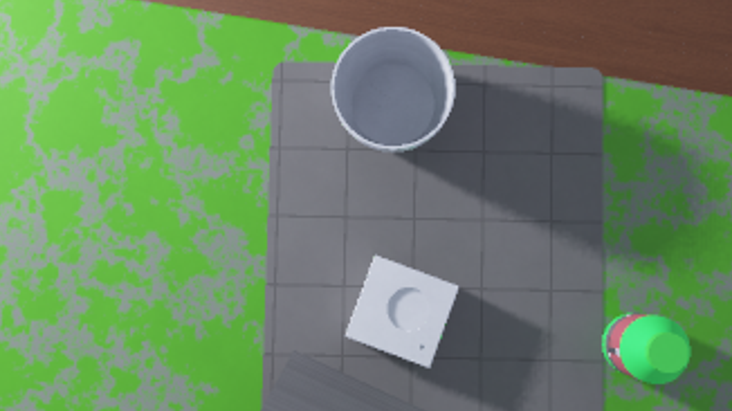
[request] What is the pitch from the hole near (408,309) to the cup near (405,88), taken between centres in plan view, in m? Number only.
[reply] 0.18
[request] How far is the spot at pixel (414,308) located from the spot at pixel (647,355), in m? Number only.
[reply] 0.20
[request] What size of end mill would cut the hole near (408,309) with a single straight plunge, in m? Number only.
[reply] 0.04
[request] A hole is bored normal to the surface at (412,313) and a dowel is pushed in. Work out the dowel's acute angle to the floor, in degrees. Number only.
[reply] 89
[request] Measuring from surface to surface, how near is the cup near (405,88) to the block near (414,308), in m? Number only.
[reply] 0.09
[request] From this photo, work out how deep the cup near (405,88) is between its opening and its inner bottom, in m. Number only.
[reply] 0.09
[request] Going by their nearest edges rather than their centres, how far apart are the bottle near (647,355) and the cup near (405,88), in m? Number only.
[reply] 0.22
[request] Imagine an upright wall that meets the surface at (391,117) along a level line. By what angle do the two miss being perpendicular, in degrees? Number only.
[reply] 0
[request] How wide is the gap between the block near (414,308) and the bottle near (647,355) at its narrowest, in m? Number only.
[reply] 0.13
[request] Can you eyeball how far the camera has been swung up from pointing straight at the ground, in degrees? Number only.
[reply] 4
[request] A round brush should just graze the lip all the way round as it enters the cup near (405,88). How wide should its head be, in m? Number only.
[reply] 0.10
